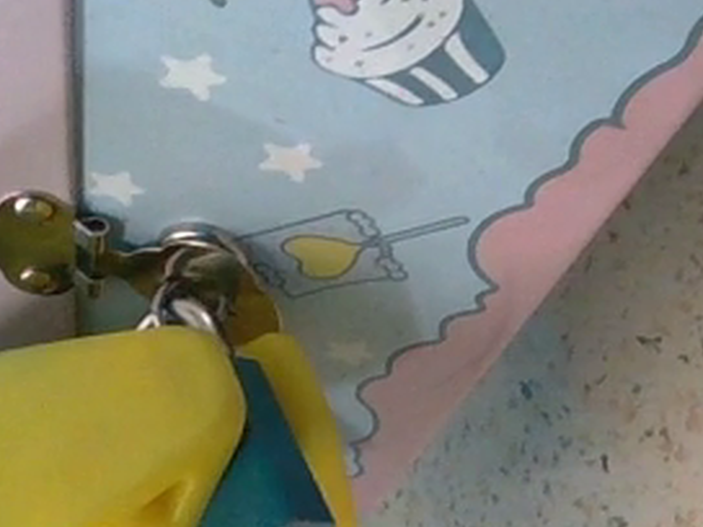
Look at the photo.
Report the depth value at point x=1, y=515.
A. 0.065 meters
B. 0.240 meters
C. 0.155 meters
D. 0.101 meters
D
distance camera point x=334, y=40
A. 0.055 meters
B. 0.149 meters
C. 0.090 meters
C
Give me the range from the camera to point x=608, y=251.
A. 0.199 meters
B. 0.095 meters
C. 0.022 meters
D. 0.045 meters
A
Which is further into the scene, point x=567, y=89 or point x=83, y=326?
A. point x=567, y=89
B. point x=83, y=326
B
camera distance: point x=332, y=78 less than point x=675, y=381?
A. Yes
B. No
A
From point x=1, y=515, how far is point x=567, y=89?
A. 0.310 meters
B. 0.069 meters
C. 0.147 meters
D. 0.656 meters
B
